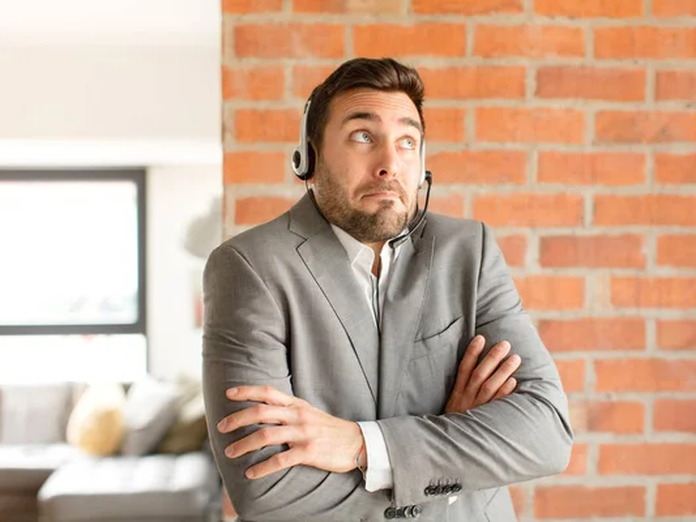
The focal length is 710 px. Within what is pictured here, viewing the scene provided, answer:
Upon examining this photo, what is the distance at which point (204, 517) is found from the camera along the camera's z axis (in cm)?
413

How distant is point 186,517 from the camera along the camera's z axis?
13.6 ft

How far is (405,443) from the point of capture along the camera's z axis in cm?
116

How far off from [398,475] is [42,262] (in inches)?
218

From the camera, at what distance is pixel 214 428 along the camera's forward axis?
3.97 ft

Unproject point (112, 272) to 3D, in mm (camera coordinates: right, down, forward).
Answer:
(-1979, 93, 6013)

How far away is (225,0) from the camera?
66.3 inches

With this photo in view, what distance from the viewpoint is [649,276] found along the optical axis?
5.81ft

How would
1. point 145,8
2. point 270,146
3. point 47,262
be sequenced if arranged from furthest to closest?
1. point 47,262
2. point 145,8
3. point 270,146

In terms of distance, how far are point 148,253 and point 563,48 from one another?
4.78 m

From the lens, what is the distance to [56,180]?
5.96 metres

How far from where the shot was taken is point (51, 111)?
469cm

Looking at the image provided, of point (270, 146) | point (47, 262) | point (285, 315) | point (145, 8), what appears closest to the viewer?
point (285, 315)

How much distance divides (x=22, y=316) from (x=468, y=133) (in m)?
5.28

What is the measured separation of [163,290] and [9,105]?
76.2 inches

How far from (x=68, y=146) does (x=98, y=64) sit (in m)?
0.64

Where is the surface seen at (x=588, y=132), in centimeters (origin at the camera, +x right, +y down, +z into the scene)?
(59, -32, 175)

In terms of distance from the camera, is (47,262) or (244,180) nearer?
(244,180)

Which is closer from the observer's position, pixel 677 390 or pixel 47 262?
pixel 677 390

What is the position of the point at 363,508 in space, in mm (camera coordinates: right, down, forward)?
(26, 411, 1183)

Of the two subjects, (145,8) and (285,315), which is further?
(145,8)

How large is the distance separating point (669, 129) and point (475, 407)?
0.96m

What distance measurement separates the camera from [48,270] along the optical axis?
19.7 feet
